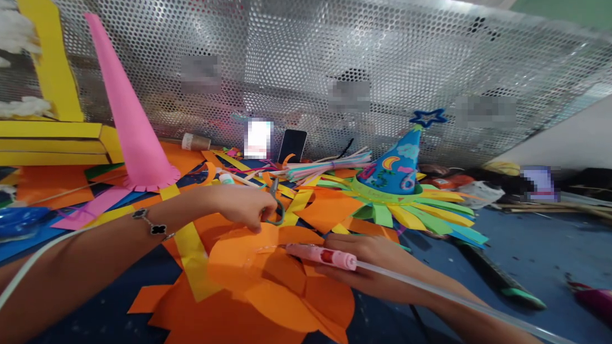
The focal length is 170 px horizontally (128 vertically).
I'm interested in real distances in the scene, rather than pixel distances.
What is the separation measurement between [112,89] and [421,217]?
0.616 m

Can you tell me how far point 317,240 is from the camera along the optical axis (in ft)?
1.009

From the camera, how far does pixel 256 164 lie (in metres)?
0.514

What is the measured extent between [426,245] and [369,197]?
158 mm

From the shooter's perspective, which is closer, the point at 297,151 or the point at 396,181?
the point at 396,181

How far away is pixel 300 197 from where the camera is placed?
0.410 metres

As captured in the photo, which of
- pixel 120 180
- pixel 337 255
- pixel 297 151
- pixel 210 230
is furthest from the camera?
pixel 297 151

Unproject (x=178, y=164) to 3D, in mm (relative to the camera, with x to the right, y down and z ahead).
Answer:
(-342, -27, 410)

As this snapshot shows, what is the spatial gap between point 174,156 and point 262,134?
0.270 m

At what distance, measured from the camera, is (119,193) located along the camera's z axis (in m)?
0.284

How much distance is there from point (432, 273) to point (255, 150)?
0.471 metres

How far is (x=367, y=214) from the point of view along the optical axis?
0.421m

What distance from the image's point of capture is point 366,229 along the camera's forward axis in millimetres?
390

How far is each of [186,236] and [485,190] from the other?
74.0cm

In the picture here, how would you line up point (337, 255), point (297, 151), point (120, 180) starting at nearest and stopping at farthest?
1. point (337, 255)
2. point (120, 180)
3. point (297, 151)

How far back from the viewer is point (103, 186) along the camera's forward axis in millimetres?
286

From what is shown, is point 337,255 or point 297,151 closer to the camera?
point 337,255

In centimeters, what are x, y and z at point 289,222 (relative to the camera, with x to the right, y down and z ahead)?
(-3.5, 13.4, 34.2)

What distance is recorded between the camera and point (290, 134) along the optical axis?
1.762ft

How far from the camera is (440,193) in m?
0.512

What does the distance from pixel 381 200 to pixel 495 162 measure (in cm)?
55.6

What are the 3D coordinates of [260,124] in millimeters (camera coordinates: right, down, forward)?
(-138, -188, 504)
